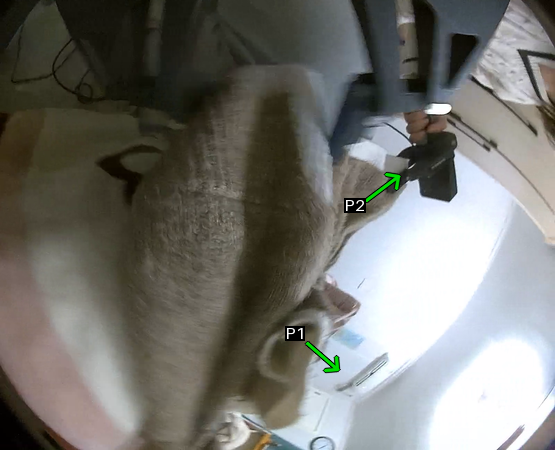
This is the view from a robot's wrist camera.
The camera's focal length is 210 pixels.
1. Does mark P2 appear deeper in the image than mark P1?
nope
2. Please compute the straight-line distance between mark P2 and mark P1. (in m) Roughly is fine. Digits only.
3.6
